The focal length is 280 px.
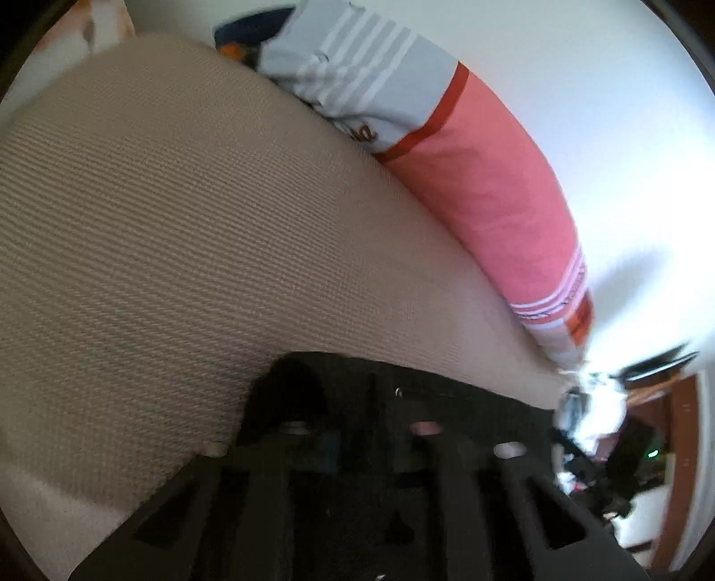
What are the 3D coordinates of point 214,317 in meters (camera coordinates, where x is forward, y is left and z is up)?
(0.101, 0.059, -0.006)

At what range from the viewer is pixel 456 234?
29.6cm

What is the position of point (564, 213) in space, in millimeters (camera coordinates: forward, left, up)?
(272, -269, 117)

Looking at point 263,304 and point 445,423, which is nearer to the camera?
point 263,304

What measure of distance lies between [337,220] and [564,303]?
0.382m

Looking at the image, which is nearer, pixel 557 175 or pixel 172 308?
pixel 172 308

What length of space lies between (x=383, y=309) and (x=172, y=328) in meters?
0.124

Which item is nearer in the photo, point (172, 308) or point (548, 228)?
point (172, 308)

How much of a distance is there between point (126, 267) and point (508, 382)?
39.6cm

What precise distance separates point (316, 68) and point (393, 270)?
177mm

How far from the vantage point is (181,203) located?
0.100 metres

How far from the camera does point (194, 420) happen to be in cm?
8.3

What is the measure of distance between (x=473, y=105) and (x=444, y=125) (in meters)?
0.040

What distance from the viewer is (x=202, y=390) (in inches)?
3.53

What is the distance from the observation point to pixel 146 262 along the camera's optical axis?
3.34 inches

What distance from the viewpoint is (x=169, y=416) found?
0.077 m

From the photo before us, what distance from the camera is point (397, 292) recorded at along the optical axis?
193 millimetres

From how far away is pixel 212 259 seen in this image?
10.7 centimetres

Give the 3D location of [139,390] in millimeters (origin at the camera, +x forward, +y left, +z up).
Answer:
(72, 78, -31)

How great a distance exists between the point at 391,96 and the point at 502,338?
31.6cm

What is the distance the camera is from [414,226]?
240 mm

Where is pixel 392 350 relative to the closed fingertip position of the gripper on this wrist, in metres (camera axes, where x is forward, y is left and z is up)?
(0.040, -0.021, 0.005)

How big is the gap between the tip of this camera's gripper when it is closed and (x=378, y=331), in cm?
4.3

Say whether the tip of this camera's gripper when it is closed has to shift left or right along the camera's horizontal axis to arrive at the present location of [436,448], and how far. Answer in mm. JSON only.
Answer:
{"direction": "right", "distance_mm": 25}

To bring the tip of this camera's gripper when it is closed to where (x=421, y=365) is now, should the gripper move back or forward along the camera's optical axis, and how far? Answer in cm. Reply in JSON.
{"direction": "forward", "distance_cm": 5.9}

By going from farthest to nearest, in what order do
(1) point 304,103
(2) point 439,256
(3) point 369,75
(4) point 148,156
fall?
(2) point 439,256
(1) point 304,103
(3) point 369,75
(4) point 148,156

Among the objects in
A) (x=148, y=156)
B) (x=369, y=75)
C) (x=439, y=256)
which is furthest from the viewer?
(x=439, y=256)
